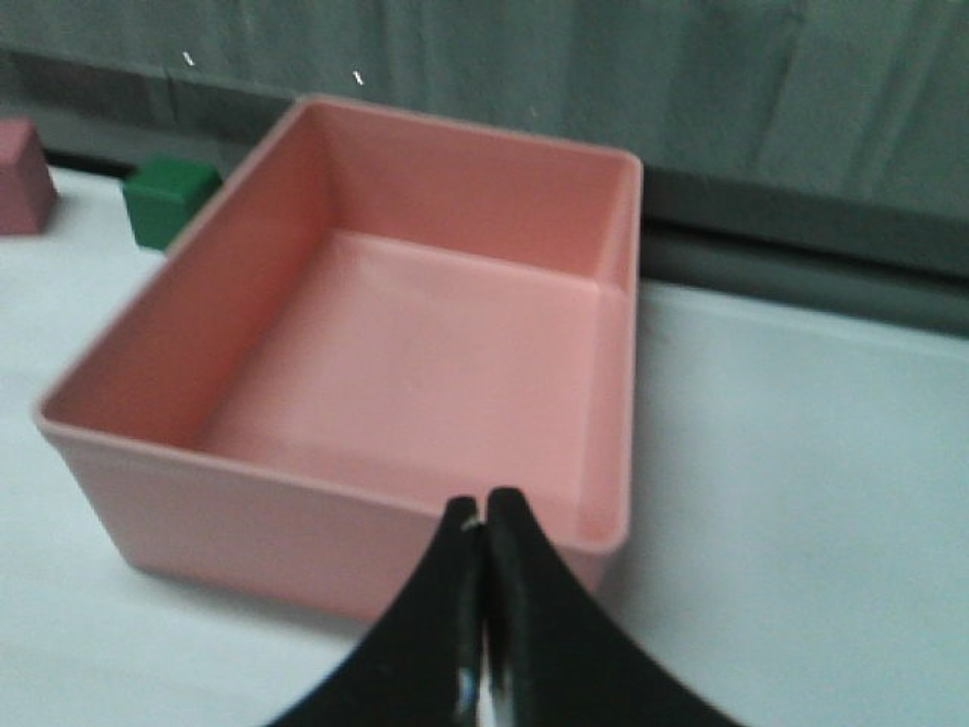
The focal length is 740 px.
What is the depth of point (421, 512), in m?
0.284
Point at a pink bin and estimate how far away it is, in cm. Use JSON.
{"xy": [385, 329], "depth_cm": 50.9}
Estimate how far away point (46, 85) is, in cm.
57.6
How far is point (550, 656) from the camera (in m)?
0.071
